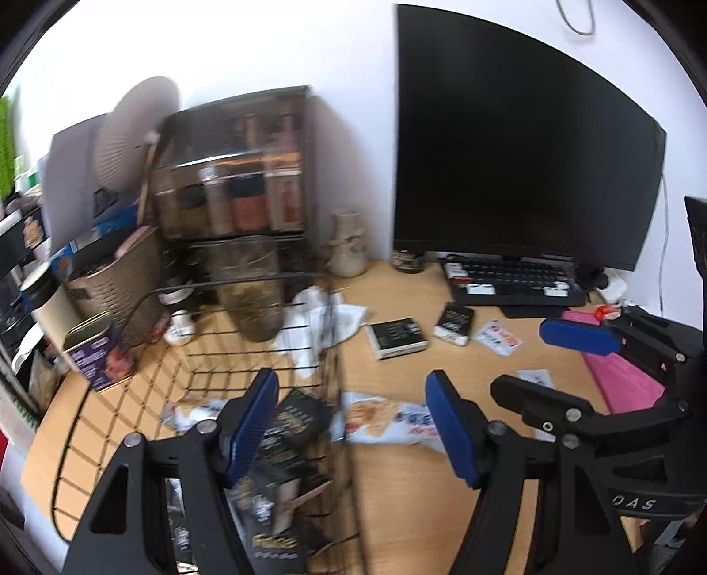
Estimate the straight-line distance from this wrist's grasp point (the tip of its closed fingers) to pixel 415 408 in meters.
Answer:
0.14

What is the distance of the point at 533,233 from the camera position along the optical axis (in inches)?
12.53

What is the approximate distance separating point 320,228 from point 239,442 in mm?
460

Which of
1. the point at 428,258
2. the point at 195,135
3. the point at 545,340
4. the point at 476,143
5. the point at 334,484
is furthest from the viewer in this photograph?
the point at 428,258

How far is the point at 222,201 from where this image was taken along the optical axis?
0.32 metres

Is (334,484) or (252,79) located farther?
(252,79)

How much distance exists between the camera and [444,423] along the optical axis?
9.0 cm

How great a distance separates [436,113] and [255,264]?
10.32 inches

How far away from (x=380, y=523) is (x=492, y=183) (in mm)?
383

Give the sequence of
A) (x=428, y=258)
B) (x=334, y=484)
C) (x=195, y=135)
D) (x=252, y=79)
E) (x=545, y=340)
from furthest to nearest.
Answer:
(x=428, y=258), (x=252, y=79), (x=195, y=135), (x=334, y=484), (x=545, y=340)

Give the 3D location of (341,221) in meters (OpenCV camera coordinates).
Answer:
(-0.014, -0.129, 0.425)

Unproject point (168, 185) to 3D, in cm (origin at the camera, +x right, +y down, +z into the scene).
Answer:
(-25.8, -16.5, 29.6)

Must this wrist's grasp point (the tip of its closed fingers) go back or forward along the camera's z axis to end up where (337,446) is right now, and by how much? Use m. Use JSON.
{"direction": "forward", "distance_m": 0.104}

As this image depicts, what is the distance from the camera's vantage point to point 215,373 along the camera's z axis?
0.30 metres

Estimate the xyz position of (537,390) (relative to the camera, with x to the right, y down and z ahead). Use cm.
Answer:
(8.3, 3.9, 9.5)

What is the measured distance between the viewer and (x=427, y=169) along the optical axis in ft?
0.92

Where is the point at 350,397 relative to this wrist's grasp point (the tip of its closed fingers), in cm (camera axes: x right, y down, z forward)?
(0.0, 6.4, 13.6)

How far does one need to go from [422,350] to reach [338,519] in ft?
0.73

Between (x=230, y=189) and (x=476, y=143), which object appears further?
(x=230, y=189)

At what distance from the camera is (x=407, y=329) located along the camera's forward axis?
337 mm

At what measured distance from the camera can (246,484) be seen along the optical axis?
0.14 m

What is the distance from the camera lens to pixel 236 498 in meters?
0.13

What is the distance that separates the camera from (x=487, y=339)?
342 millimetres

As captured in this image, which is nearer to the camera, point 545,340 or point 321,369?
point 545,340

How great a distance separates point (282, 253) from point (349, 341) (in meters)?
0.15

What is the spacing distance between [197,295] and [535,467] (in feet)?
1.43

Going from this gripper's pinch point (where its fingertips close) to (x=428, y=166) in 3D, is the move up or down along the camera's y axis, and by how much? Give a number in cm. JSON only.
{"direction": "up", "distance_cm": 19.1}
